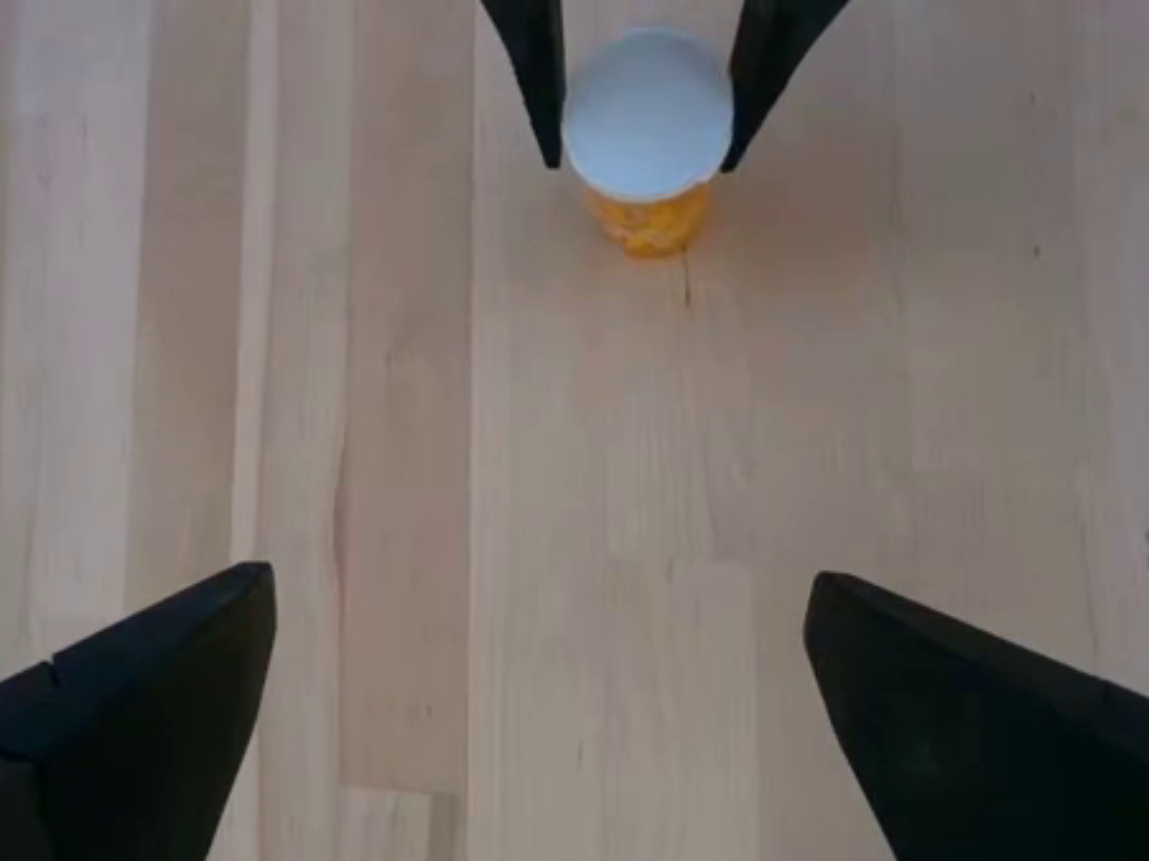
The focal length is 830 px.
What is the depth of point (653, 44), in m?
0.216
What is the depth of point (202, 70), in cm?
33.7
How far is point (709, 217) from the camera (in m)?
0.275
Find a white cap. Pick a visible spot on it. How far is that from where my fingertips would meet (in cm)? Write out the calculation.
Where the fingertips would meet: at (544, 611), depth ≈ 11.0 cm
White cap: at (650, 92), depth ≈ 21.6 cm
Ahead = object depth − fingertip depth = 21.6 − 11.0 = 10.6 cm
Right of the fingertips ≈ 3.8 cm
Down from the fingertips ≈ -11.7 cm
Distance = √(ahead² + right² + down²) = √(10.6² + 3.8² + (-11.7)²) = 16.2 cm
